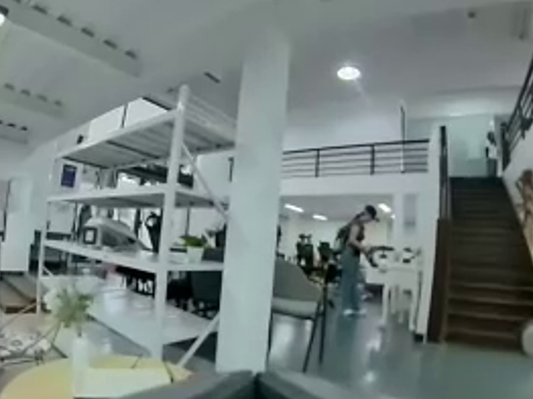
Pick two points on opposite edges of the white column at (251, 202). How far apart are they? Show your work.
Actual size ~ 30.5 cm
Edges: (231, 201), (280, 205)
Size in the image = sqrt((280 - 231)**2 + (205 - 201)**2) = 49 px
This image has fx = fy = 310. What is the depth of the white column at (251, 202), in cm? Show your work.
Depth = focal length * actual size / size in the image = 310 * 30.5 / 49 = 193.0 cm
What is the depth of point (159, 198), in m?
2.005
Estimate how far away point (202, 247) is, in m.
1.886
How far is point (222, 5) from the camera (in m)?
2.027
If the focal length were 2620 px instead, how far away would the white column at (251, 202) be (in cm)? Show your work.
Depth = focal length * actual size / size in the image = 2620 * 30.5 / 49 = 1630.8 cm
